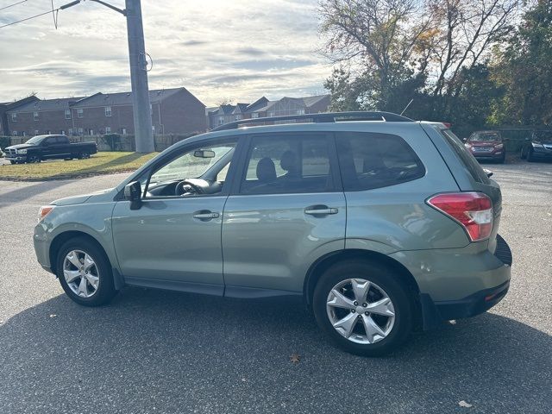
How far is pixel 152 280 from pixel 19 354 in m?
1.21

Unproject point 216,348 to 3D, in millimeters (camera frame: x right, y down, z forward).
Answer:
(-497, 1170, 3701)

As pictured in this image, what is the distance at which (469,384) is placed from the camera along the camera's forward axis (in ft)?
10.1

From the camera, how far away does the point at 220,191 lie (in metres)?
3.96

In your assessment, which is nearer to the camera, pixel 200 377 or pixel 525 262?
pixel 200 377

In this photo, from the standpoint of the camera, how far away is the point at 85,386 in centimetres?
317

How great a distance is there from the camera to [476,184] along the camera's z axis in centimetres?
333

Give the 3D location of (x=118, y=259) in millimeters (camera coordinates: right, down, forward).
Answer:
(-1541, 511, 4367)

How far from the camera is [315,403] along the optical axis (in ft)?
9.60

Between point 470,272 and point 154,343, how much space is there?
2595mm

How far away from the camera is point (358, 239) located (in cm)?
335

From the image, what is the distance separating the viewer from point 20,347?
12.4 feet

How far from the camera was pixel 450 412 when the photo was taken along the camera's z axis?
9.16 feet

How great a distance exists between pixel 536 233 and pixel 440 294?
5017mm

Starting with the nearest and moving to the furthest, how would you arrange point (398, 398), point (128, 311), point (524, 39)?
1. point (398, 398)
2. point (128, 311)
3. point (524, 39)

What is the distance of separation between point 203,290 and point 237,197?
930mm

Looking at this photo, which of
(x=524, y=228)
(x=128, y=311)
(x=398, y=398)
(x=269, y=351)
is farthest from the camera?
(x=524, y=228)

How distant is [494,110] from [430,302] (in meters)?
31.9

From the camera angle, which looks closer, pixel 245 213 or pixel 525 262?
pixel 245 213

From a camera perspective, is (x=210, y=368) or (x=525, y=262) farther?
(x=525, y=262)

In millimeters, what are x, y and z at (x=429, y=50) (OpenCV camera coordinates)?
(10129, -10357, 29516)

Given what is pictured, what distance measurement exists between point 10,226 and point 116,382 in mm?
6845

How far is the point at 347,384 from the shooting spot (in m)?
3.14
